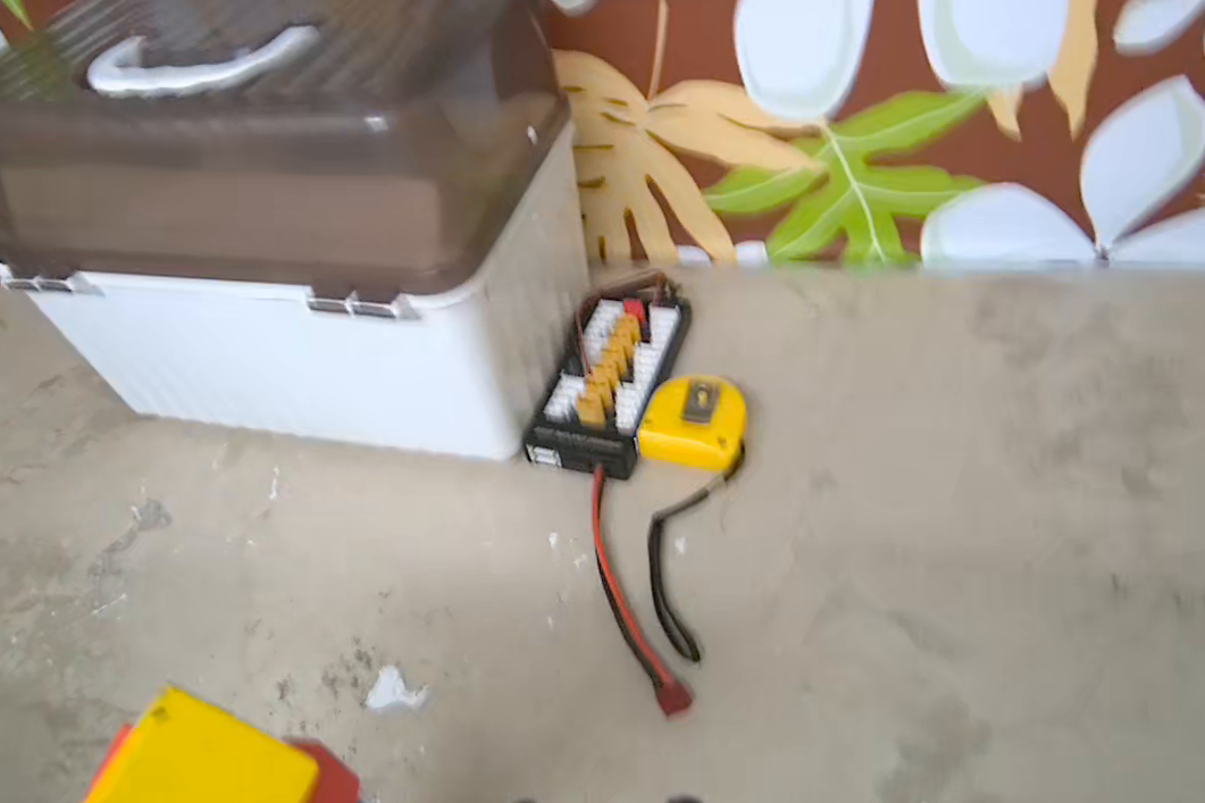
Along the viewing direction, how far away is the yellow tape measure at 695,411? (Unit: mm) Roughly is fine.
442 mm.

Does a 30 mm opening suffice to grasp the yellow tape measure at 695,411 across its width?
Nope.

Compute the depth of the yellow block at 203,791 in camera coordinates. (Unit: mm) Roughly is fine.
175 mm.

How about the small connector board at 582,435, does it exceed 30 mm across?
Yep.

